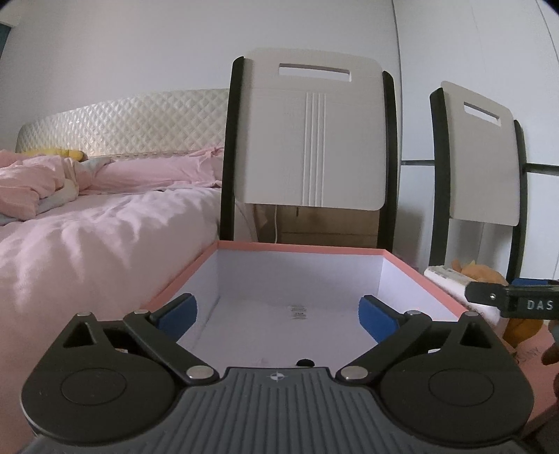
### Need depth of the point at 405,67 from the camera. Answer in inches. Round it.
45 in.

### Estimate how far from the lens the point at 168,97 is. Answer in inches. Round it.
44 in.

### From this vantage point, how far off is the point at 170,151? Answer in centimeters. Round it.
117 cm.

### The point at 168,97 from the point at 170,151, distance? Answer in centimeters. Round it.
30 cm.

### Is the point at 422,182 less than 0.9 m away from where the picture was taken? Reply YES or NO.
NO.

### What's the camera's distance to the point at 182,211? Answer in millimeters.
425 mm.

